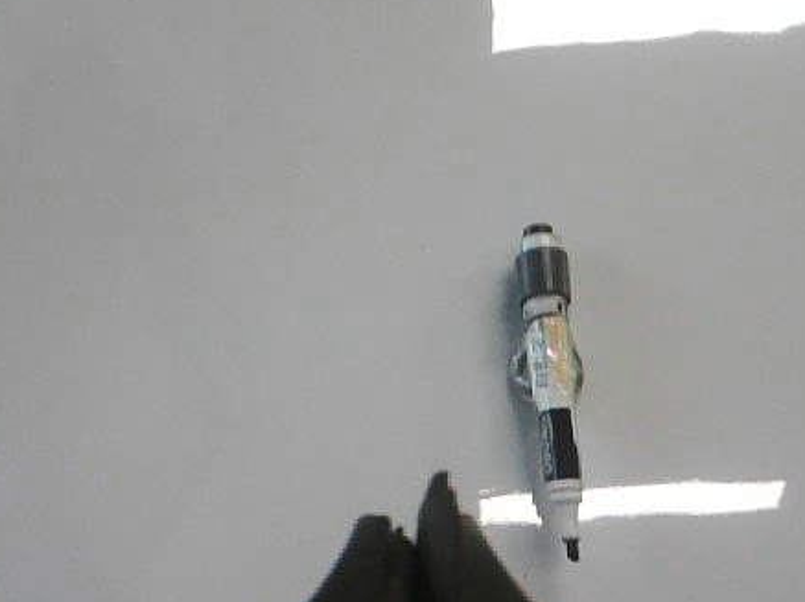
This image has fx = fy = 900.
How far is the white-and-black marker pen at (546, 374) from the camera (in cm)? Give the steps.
Physical size: about 13.6 cm
Edge pixels: (527, 227), (571, 558)
Apparent size = sqrt((571 - 527)^2 + (558 - 227)^2) = 334 px
Distance = focal length * physical size / apparent size = 900 * 13.6 / 334 = 36.6 cm
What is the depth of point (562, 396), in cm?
35.7
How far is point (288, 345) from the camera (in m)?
0.39
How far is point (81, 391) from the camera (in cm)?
38.9
